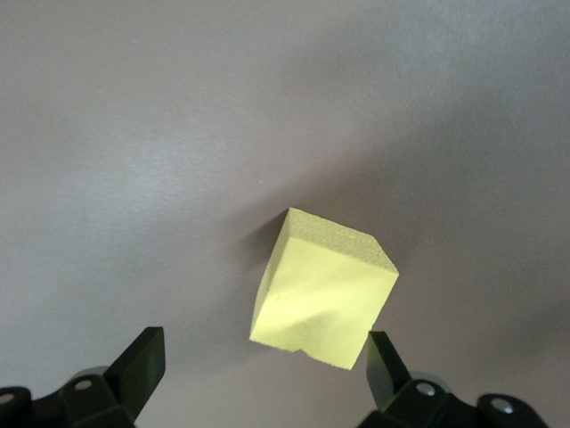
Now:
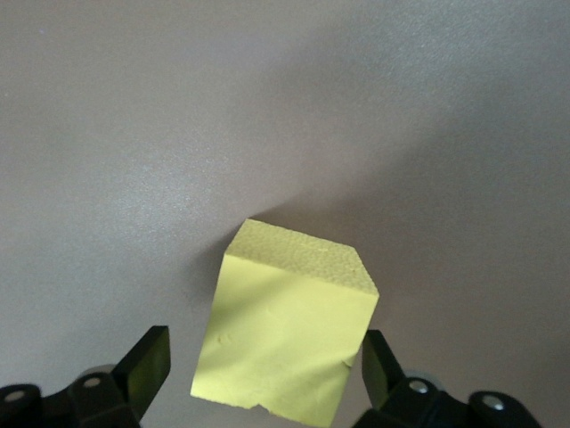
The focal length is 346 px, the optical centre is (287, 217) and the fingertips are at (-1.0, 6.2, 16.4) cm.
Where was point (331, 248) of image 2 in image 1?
[357, 235]
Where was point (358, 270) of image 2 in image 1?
[381, 254]
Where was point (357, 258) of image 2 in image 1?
[378, 245]
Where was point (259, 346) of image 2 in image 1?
[306, 305]
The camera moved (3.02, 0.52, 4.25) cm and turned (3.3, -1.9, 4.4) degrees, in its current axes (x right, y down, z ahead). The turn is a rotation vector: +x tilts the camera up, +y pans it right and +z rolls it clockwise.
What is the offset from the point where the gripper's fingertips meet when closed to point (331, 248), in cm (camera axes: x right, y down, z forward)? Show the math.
In image 1: (357, 235)
Lens distortion: small
Without the rotation = (357, 235) rotated by (-3.3, 1.9, -4.4) degrees = (371, 249)
Disparity in x = 371 - 331 = 40 px
Pixels from centre = 371 - 287 = 84 px
Depth = (focal length · move right - pixels from centre · move ahead) / disparity = (346 · 3.02 - 84 · 4.25) / 40 = (1044.92 - 357) / 40 = 687.92 / 40 = 17.2 cm
Right of the camera = (x - centre x) · depth / focal length = (331 - 287) · 17.2 / 346 = 2.2 cm
Down from the camera = (y - centre y) · depth / focal length = (248 - 217) · 17.2 / 346 = 1.5 cm
From the fingertips = (right, down, depth) - fingertips = (2.2, 1.5, 17.2) - (-1.0, 6.2, 16.4) = (3.2, -4.7, 0.8) cm
Between the fingers? no
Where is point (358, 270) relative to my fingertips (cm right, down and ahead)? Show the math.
In image 1: (381, 254)
Lens distortion: small
Without the rotation = (381, 254) rotated by (-3.3, 1.9, -4.4) degrees = (398, 267)
Disparity in x = 398 - 358 = 40 px
Pixels from centre = 398 - 287 = 111 px
Depth = (focal length · move right - pixels from centre · move ahead) / disparity = (346 · 3.02 - 111 · 4.25) / 40 = (1044.92 - 471.75) / 40 = 573.17 / 40 = 14.3 cm
Right of the camera = (x - centre x) · depth / focal length = (358 - 287) · 14.3 / 346 = 2.9 cm
Down from the camera = (y - centre y) · depth / focal length = (270 - 217) · 14.3 / 346 = 2.2 cm
From the fingertips = (right, down, depth) - fingertips = (2.9, 2.2, 14.3) - (-1.0, 6.2, 16.4) = (3.9, -4.0, -2.1) cm
Between the fingers? no
